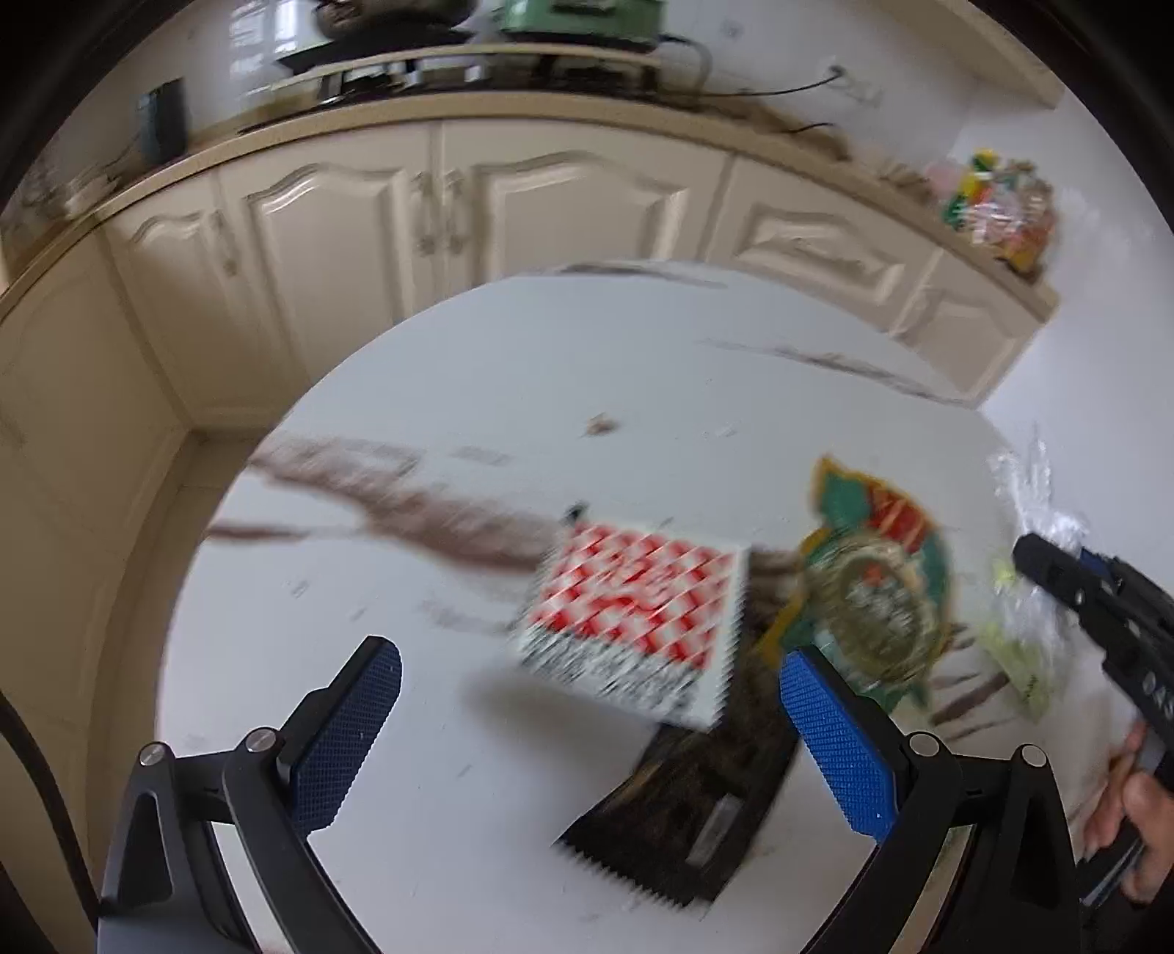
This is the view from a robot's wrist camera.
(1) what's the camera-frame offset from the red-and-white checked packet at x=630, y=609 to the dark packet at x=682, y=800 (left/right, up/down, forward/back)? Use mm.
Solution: 17 to the right; 65 down; 39 back
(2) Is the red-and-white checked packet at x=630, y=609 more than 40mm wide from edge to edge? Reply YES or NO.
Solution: YES
